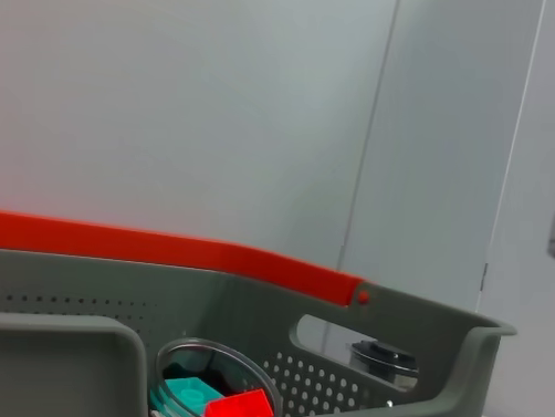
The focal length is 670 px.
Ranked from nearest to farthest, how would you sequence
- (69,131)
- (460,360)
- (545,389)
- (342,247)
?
1. (460,360)
2. (69,131)
3. (342,247)
4. (545,389)

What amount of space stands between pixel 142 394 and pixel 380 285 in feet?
0.991

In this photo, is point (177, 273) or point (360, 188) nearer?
point (177, 273)

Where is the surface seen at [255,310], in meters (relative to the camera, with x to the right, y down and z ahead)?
(-0.017, 0.082, 0.539)

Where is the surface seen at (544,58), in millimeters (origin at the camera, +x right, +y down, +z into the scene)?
(386, -218, 987)

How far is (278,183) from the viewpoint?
61.8 centimetres

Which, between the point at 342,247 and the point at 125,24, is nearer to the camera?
the point at 125,24

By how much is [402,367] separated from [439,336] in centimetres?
18.6

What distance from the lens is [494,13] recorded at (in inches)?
34.52

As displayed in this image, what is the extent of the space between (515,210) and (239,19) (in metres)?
0.602

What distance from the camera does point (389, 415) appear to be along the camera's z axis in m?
0.293

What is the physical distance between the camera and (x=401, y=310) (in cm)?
45.9

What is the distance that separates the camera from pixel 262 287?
54.0 centimetres

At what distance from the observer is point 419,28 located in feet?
2.440

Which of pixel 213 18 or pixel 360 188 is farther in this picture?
pixel 360 188

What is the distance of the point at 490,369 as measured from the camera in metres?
0.375

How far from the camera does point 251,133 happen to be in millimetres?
581

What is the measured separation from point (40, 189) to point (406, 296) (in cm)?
25.6

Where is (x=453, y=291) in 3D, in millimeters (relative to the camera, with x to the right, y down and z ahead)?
(242, 114, 937)

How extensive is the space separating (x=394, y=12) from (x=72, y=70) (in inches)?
14.95

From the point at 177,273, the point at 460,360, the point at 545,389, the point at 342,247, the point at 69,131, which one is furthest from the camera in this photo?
the point at 545,389

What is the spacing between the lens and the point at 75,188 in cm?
46.6

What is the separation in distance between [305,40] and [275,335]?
26.7 cm
